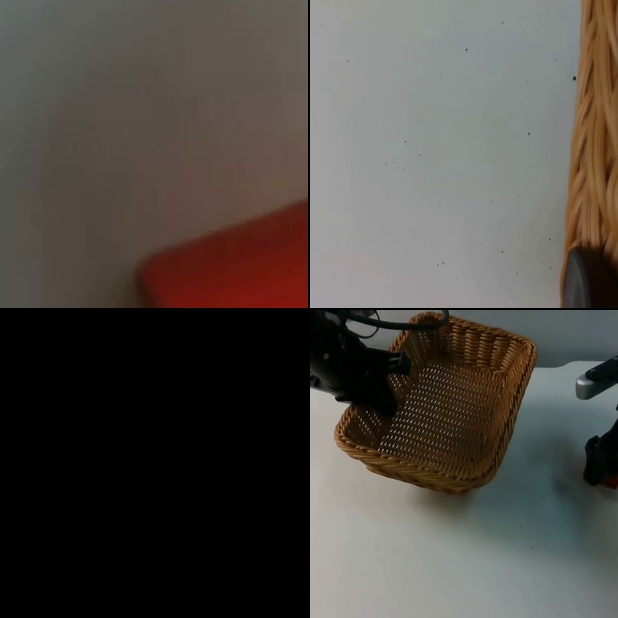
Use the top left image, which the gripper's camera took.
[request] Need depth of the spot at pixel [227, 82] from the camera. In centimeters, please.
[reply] Approximately 14.7 cm.
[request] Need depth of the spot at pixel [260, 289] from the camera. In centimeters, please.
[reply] Approximately 10.9 cm.
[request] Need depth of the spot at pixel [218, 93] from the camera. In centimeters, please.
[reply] Approximately 14.7 cm.
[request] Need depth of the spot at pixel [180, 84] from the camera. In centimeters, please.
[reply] Approximately 14.5 cm.
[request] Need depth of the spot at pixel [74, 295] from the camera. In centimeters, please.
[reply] Approximately 14.3 cm.
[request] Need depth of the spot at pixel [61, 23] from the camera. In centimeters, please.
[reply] Approximately 14.2 cm.
